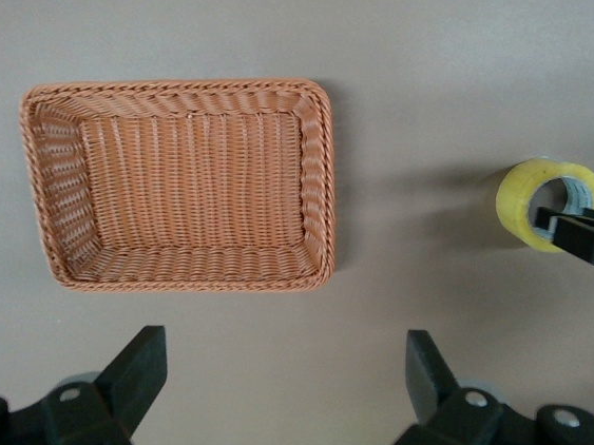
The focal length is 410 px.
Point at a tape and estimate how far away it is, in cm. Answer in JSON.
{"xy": [520, 198], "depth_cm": 47.5}
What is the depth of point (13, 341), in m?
0.58
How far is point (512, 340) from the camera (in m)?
0.57
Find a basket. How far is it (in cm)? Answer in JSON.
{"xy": [325, 194], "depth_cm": 46.5}
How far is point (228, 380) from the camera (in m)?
0.59
